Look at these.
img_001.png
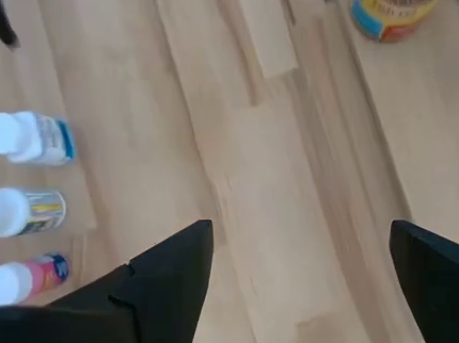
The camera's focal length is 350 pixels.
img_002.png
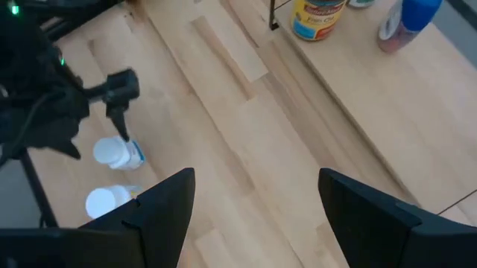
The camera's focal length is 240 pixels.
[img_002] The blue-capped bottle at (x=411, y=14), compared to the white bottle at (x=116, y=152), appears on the right side in the image.
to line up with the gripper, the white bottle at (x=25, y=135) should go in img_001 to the right.
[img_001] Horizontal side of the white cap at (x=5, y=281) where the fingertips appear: right
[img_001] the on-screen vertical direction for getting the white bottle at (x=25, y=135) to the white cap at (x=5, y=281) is down
